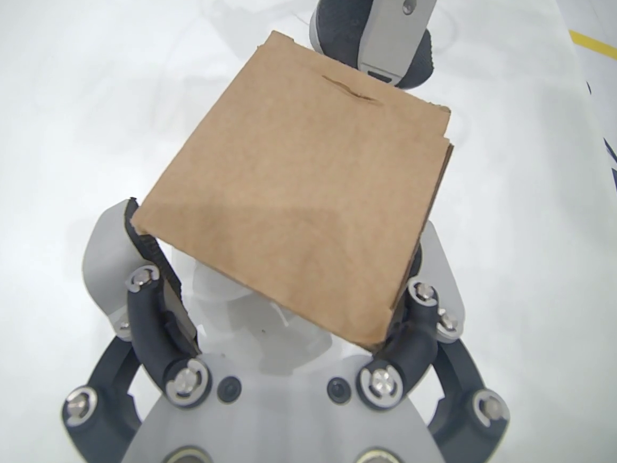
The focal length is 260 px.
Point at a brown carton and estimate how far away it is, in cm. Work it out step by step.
Position in the image: (303, 187)
Edge pixels: (200, 123), (419, 236)
Span in pixels = sqrt((419 - 200)^2 + (236 - 123)^2) = 246 px
Physical span: about 8.7 cm
Distance = focal length * physical span / span in pixels = 260 * 8.7 / 246 = 9.2 cm
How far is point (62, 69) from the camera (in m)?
0.174
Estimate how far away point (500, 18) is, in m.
0.245
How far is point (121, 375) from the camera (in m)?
0.074
